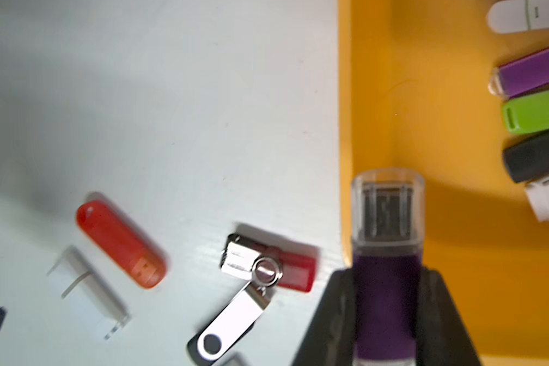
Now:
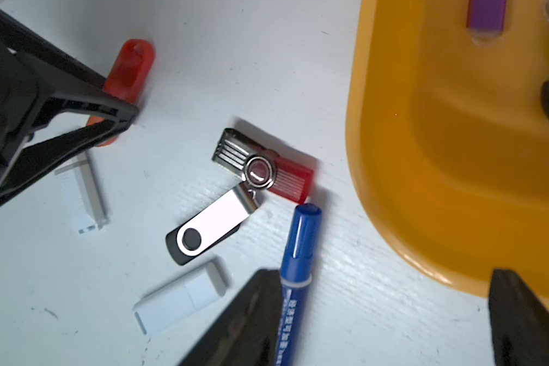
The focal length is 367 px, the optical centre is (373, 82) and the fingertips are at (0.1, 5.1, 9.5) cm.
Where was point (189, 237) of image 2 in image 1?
[209, 342]
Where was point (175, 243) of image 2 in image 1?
[196, 350]
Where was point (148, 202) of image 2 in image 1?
[163, 314]
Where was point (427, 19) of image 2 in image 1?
[395, 107]
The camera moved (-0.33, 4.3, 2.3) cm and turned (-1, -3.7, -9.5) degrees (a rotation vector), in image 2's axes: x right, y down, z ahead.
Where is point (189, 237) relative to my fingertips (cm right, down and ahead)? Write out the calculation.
In image 1: (209, 342)
Lens distortion: small, but non-square pixels can throw off triangulation
Estimated depth ≈ 20.2 cm
Right of the camera ≈ -10.1 cm
Down from the camera ≈ 8.0 cm
From the fingertips = (right, down, depth) - fingertips = (-10.1, 8.0, 20.2) - (0.1, 5.1, 9.5) = (-10.2, 2.9, 10.7) cm
Is that point where the fingertips would close? no
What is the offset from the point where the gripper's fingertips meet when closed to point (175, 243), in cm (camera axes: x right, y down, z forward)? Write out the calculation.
In image 1: (196, 350)
Lens distortion: small, but non-square pixels can throw off triangulation
Estimated depth ≈ 20.3 cm
Right of the camera ≈ -11.0 cm
Down from the camera ≈ 8.3 cm
From the fingertips = (right, down, depth) - fingertips = (-11.0, 8.3, 20.3) - (0.1, 5.1, 9.5) = (-11.1, 3.2, 10.8) cm
Is that point where the fingertips would close? no
